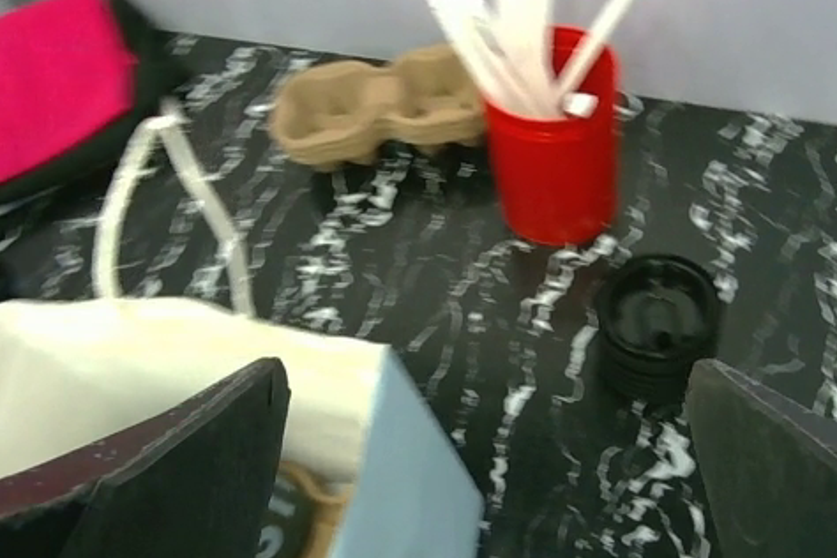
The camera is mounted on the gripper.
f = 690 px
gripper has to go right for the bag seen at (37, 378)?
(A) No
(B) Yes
A
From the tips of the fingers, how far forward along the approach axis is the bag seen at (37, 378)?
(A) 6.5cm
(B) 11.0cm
B
